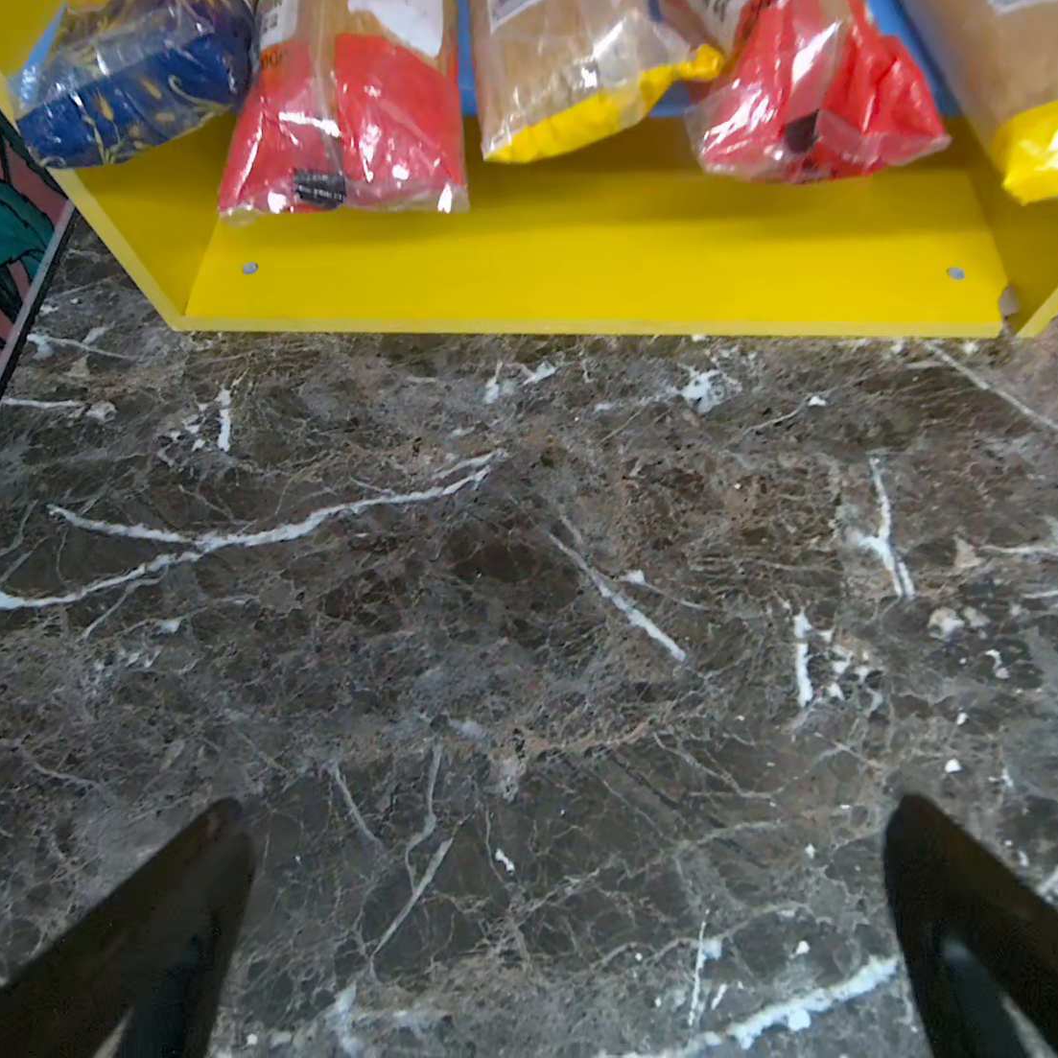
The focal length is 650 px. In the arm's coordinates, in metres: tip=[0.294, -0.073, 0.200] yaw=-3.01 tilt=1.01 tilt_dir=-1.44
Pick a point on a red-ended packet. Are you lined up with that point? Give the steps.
Red-ended packet: at (347, 129)
Going straight down, the gripper lands at: (565, 863)
Offset right in the image ≈ -0.071 m
Offset up in the image ≈ 0.193 m
Image right, in the arm's axes = (cos(yaw), sin(yaw)) = (cos(-3.01), sin(-3.01)) = (-0.991, -0.131)
Image up, in the arm's axes = (-sin(yaw), cos(yaw)) = (0.131, -0.991)
Move = offset right × image right + offset up × image up = -0.071 × (-0.991, -0.131) + 0.193 × (0.131, -0.991) = (0.096, -0.182) m
Goal = tip + move = (0.294, -0.073) + (0.096, -0.182) = (0.390, -0.255) m
Distance to move = √(0.096² + (-0.182)²) = 0.206 m
Lined up (within 0.02 m)? 0.206 ≥ 0.02, so no
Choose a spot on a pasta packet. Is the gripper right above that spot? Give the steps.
Pasta packet: at (143, 60)
Going straight down, the gripper lands at: (565, 863)
Offset right in the image ≈ -0.140 m
Offset up in the image ≈ 0.211 m
Image right, in the arm's axes = (cos(yaw), sin(yaw)) = (cos(-3.01), sin(-3.01)) = (-0.991, -0.131)
Image up, in the arm's axes = (-sin(yaw), cos(yaw)) = (0.131, -0.991)
Move = offset right × image right + offset up × image up = -0.140 × (-0.991, -0.131) + 0.211 × (0.131, -0.991) = (0.166, -0.191) m
Goal = tip + move = (0.294, -0.073) + (0.166, -0.191) = (0.460, -0.264) m
Distance to move = √(0.166² + (-0.191)²) = 0.253 m
Lined up (within 0.02 m)? 0.253 ≥ 0.02, so no
